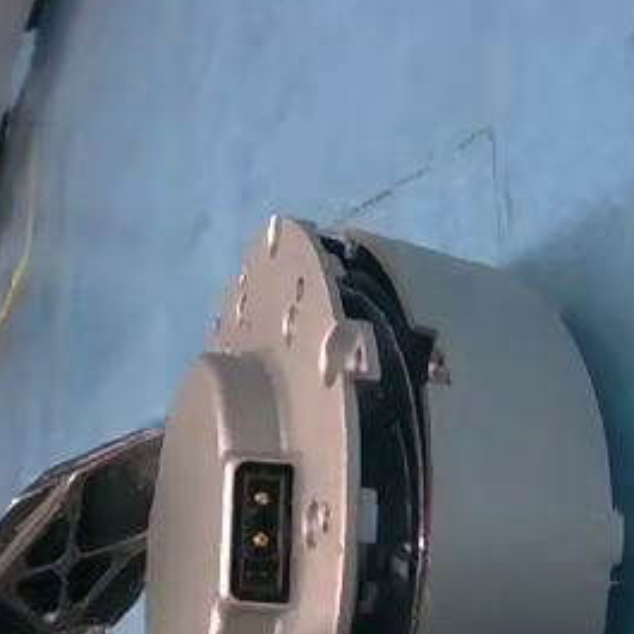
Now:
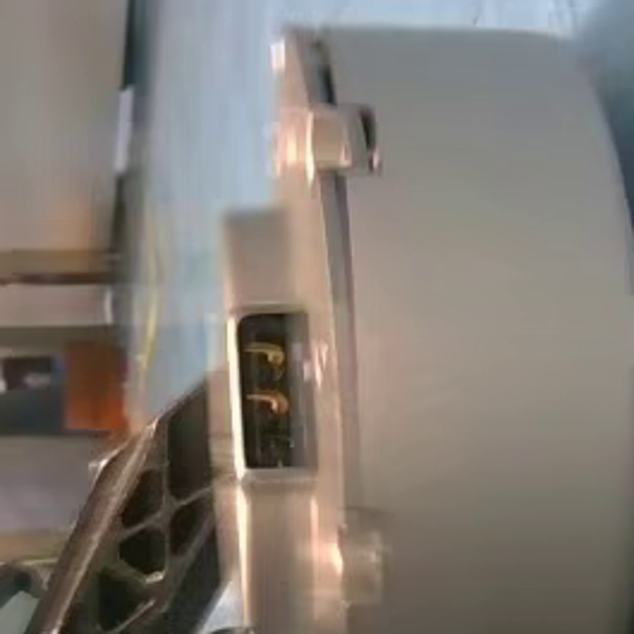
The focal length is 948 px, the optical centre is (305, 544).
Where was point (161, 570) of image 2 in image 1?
[54, 610]
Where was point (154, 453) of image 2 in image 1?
[67, 504]
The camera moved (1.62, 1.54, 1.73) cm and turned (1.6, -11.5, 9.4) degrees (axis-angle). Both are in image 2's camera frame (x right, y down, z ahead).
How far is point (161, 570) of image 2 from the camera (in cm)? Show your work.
Match in image 1: (54, 610)
Lens distortion: small
Without the rotation = (54, 610) rotated by (-1.6, 11.5, -9.4) degrees = (264, 658)
Disparity in x = 264 - 161 = 103 px
Pixels from centre = 264 - 305 = -41 px
Depth = (focal length * move right - pixels from centre * move ahead) / disparity = (948 * 1.62 - (-41) * 1.73) / 103 = (1535.76 - (-70.93)) / 103 = 1606.69 / 103 = 15.6 cm
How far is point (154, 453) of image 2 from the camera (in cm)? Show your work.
Match in image 1: (67, 504)
Lens distortion: small
Without the rotation = (67, 504) rotated by (-1.6, 11.5, -9.4) degrees = (260, 554)
Disparity in x = 260 - 154 = 106 px
Pixels from centre = 260 - 305 = -45 px
Depth = (focal length * move right - pixels from centre * move ahead) / disparity = (948 * 1.62 - (-45) * 1.73) / 106 = (1535.76 - (-77.85)) / 106 = 1613.61 / 106 = 15.2 cm
